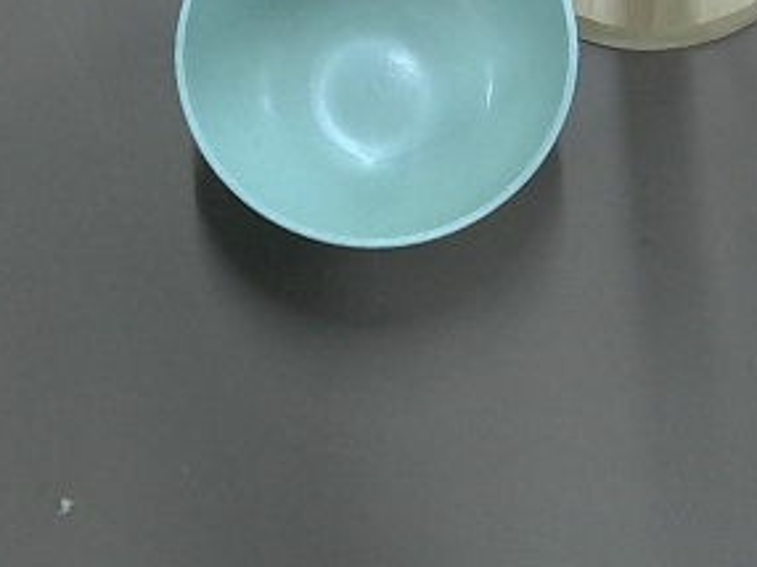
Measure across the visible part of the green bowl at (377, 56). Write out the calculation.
Physical span ≈ 13.4 cm
Edge pixels: (176, 54), (575, 54)
Span in pixels = 575 − 176 = 399 px
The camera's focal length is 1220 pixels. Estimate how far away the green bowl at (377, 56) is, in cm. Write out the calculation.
Distance from the camera = focal length × physical span / span in pixels = 1220 × 13.4 / 399 = 41.0 cm
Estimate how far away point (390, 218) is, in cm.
42.3
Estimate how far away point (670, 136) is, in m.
0.45
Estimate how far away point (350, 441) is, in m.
0.44
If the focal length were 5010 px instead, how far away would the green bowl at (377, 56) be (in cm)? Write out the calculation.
Distance from the camera = focal length × physical span / span in pixels = 5010 × 13.4 / 399 = 168.3 cm
